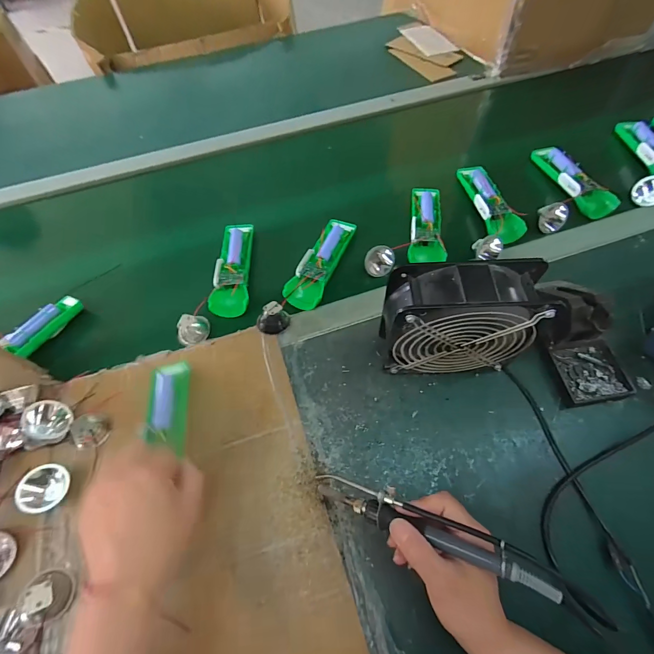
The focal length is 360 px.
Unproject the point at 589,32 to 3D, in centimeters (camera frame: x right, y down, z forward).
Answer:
(45.2, -50.7, 61.3)

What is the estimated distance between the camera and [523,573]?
9.82 inches

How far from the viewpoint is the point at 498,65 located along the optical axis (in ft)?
2.048

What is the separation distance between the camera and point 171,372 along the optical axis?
40.2cm

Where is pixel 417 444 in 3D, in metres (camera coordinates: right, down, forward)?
(0.099, 0.129, 0.388)

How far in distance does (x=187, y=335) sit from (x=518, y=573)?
16.04 inches

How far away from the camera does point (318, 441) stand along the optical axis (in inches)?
15.48

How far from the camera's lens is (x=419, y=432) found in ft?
1.293

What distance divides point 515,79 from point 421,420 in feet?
2.046

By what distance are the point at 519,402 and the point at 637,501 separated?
23.4cm

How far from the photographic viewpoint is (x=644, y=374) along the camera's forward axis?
394 mm

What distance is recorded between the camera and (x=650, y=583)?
1.477 feet

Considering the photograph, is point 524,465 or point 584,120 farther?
point 584,120

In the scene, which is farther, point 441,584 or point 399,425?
point 399,425

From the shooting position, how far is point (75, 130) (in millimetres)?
827

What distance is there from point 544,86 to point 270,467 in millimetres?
893

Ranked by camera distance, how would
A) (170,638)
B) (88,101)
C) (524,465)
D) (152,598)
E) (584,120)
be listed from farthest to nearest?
(88,101) → (584,120) → (524,465) → (170,638) → (152,598)

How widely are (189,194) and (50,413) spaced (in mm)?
564

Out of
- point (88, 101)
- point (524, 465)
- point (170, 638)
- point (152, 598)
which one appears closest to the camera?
point (152, 598)

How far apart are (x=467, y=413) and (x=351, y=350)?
5.93 inches

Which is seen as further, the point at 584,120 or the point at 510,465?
the point at 584,120

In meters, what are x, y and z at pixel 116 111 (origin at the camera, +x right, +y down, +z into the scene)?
(-0.481, -0.494, 0.814)

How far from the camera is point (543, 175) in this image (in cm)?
53.6
